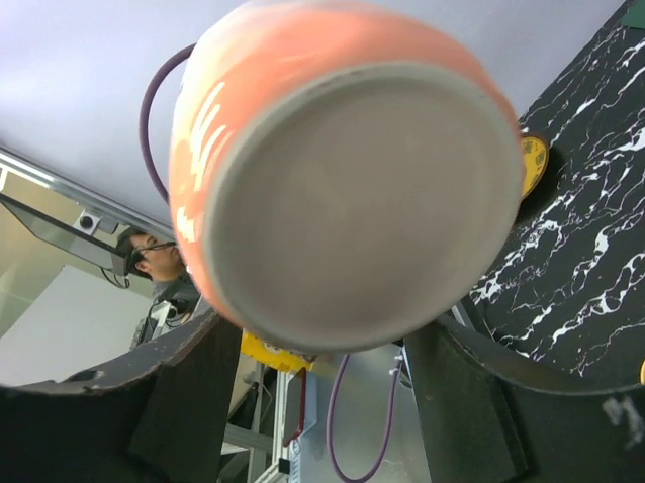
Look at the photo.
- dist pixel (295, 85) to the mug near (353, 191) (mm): 21
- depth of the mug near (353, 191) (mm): 74
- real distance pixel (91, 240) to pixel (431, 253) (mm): 709
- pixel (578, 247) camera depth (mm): 474
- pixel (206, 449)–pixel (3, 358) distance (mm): 2341
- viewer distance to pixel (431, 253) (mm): 86
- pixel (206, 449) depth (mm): 104
